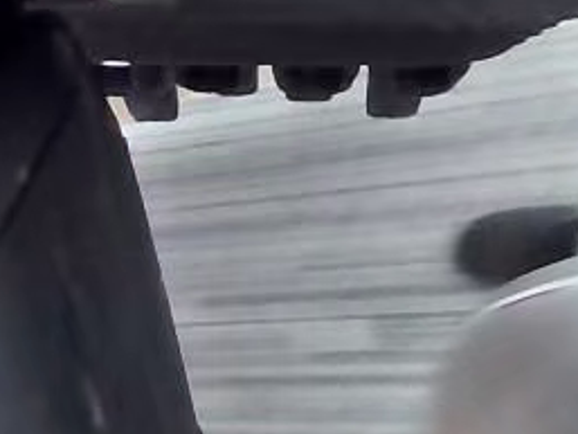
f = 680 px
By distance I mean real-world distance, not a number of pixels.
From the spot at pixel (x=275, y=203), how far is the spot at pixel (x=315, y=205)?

3.9cm

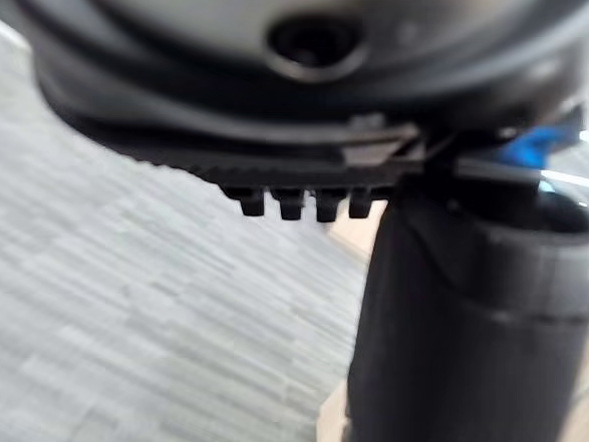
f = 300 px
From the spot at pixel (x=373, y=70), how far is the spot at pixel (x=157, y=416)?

88.1cm

